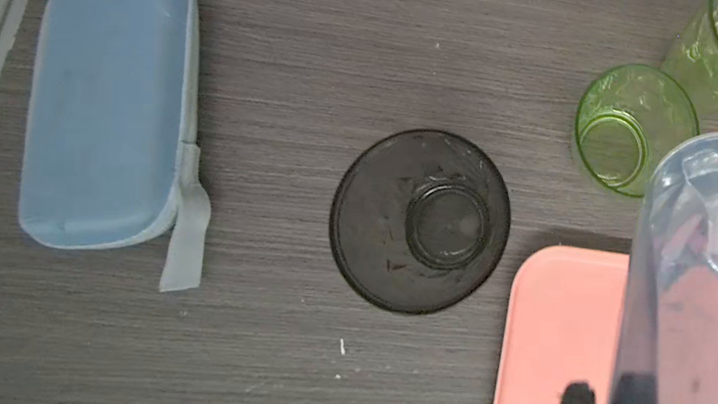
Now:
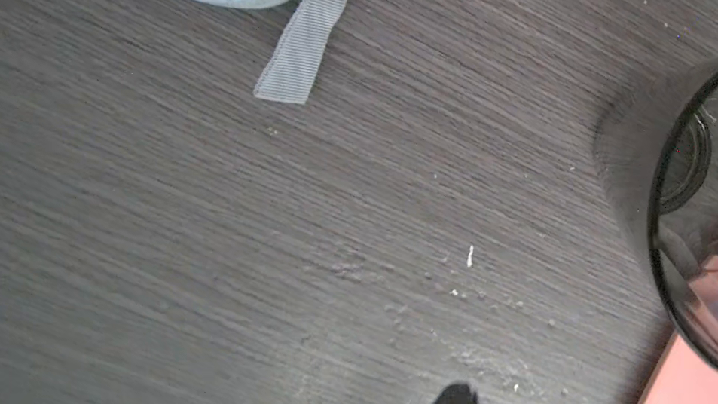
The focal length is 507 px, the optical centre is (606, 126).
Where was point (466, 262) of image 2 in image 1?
[341, 352]
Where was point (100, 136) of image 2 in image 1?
[66, 360]
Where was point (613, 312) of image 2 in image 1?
[459, 347]
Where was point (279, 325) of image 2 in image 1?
out of view
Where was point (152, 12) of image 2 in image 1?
[87, 267]
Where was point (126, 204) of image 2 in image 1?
[91, 400]
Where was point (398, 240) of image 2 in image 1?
[288, 353]
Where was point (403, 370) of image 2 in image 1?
out of view
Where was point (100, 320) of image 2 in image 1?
out of view
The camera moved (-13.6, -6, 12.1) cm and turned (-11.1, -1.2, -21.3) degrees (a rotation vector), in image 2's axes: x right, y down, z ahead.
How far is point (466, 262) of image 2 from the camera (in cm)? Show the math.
Same point in image 1: (341, 352)
Lens distortion: small, but non-square pixels can throw off triangulation
Estimated depth: about 24.5 cm
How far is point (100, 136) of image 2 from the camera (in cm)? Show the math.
Same point in image 1: (66, 360)
Lens distortion: small, but non-square pixels can throw off triangulation
Estimated depth: about 21.1 cm
